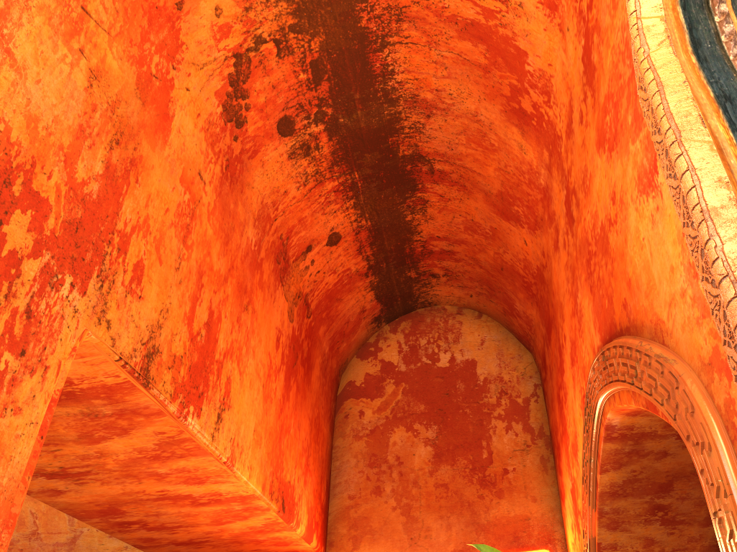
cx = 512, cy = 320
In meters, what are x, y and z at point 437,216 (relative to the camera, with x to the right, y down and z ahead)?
(-0.73, -0.93, 5.52)

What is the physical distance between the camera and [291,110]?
4.05 metres

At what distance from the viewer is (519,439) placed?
582cm

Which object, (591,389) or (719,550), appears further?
(719,550)

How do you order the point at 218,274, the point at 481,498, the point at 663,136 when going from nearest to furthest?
1. the point at 663,136
2. the point at 218,274
3. the point at 481,498

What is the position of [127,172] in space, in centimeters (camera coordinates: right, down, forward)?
(-164, -62, 256)

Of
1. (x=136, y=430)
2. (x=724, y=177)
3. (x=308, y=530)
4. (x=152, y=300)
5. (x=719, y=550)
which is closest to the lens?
(x=724, y=177)

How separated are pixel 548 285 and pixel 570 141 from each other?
1617mm

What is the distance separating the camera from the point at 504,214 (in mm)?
5100

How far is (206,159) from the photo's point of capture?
11.0 ft

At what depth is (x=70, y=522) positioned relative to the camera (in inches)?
211

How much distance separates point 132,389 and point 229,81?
1.91 metres

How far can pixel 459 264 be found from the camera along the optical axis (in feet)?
19.8

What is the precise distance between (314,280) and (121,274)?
104 inches

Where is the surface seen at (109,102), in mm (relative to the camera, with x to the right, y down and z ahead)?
(-1654, -878, 2471)

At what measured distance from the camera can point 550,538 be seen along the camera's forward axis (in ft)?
17.5

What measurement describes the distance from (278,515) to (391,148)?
282cm

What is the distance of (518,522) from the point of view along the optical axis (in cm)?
539

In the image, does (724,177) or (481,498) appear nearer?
(724,177)

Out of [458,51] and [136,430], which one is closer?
[136,430]

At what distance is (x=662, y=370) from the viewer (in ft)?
6.89

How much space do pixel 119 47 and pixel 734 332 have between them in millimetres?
2747

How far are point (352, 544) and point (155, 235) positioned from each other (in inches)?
135
